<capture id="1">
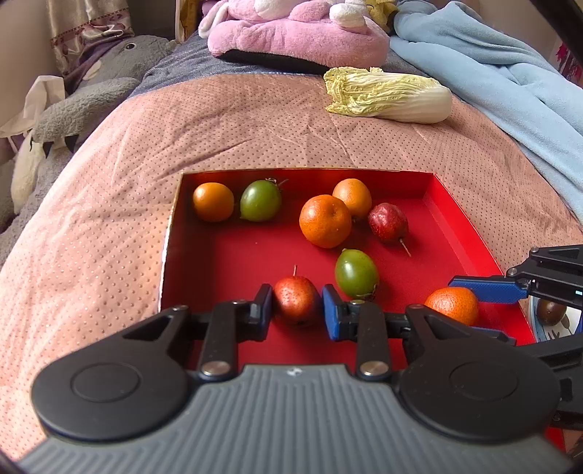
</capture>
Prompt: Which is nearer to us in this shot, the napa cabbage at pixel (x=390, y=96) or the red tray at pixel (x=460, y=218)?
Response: Of the napa cabbage at pixel (x=390, y=96) and the red tray at pixel (x=460, y=218), the camera is closer to the red tray.

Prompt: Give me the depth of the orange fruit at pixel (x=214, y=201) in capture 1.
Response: From the lens, the orange fruit at pixel (x=214, y=201) in capture 1 is about 192 millimetres away.

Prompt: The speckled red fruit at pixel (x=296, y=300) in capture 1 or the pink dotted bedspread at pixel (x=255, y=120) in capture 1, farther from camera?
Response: Of the speckled red fruit at pixel (x=296, y=300) in capture 1 and the pink dotted bedspread at pixel (x=255, y=120) in capture 1, the more remote from the camera is the pink dotted bedspread.

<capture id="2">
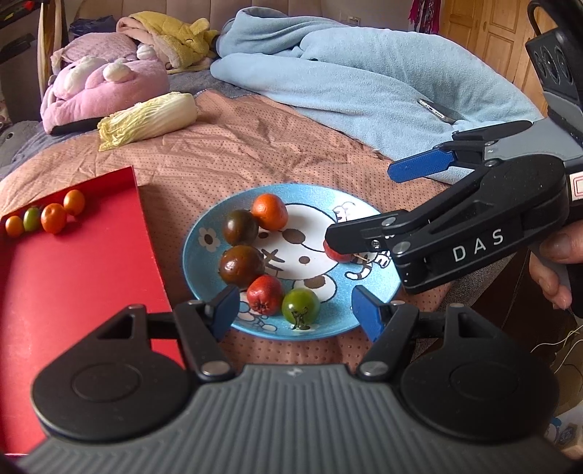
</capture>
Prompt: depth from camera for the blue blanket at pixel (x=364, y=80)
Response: The blue blanket at pixel (x=364, y=80) has a depth from the camera of 442 millimetres.

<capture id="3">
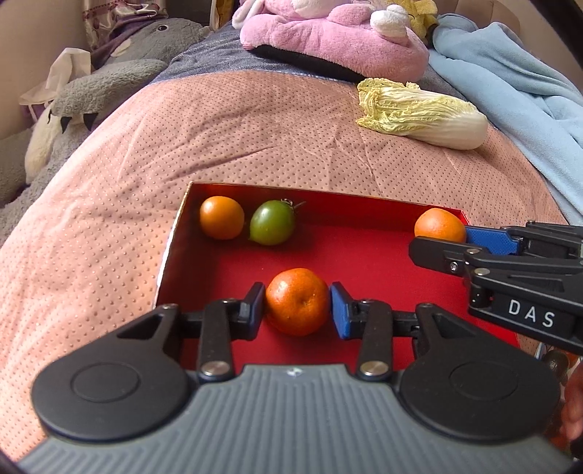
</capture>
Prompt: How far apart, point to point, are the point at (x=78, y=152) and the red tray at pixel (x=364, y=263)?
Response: The vector from the point at (x=78, y=152) to the red tray at pixel (x=364, y=263) has a length of 331 millimetres.

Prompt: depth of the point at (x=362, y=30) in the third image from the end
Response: The z-distance from the camera to the point at (x=362, y=30) in the third image from the end is 370 millimetres.

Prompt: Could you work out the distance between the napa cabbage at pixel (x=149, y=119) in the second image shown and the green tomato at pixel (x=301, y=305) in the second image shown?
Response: The distance separating the napa cabbage at pixel (x=149, y=119) in the second image shown and the green tomato at pixel (x=301, y=305) in the second image shown is roughly 441 millimetres.

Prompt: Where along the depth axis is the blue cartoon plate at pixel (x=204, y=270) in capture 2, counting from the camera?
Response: Along the camera's viewing axis, the blue cartoon plate at pixel (x=204, y=270) in capture 2 is 232 millimetres out.

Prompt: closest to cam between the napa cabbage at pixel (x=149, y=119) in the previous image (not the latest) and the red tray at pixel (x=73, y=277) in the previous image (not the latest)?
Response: Checking the napa cabbage at pixel (x=149, y=119) in the previous image (not the latest) against the red tray at pixel (x=73, y=277) in the previous image (not the latest), the one with less depth is the red tray.

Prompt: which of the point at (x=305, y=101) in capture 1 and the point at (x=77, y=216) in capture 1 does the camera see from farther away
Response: Of the point at (x=305, y=101) in capture 1 and the point at (x=77, y=216) in capture 1, the camera is farther from the point at (x=305, y=101) in capture 1.

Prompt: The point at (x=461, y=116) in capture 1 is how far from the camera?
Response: The estimated depth of the point at (x=461, y=116) in capture 1 from the camera is 404 millimetres.

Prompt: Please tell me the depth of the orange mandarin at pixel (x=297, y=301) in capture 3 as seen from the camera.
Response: Measured from the camera, the orange mandarin at pixel (x=297, y=301) in capture 3 is 134 millimetres away.

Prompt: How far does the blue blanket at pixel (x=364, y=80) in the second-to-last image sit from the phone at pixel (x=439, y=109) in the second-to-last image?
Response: As the crow flies, the phone at pixel (x=439, y=109) in the second-to-last image to the blue blanket at pixel (x=364, y=80) in the second-to-last image is 153 millimetres.

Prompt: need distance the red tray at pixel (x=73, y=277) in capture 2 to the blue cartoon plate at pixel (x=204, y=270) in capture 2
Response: In the real scene, the red tray at pixel (x=73, y=277) in capture 2 and the blue cartoon plate at pixel (x=204, y=270) in capture 2 are separated by 149 millimetres, point to point.

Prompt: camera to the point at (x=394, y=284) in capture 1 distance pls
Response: The point at (x=394, y=284) in capture 1 appears at a camera distance of 191 millimetres.

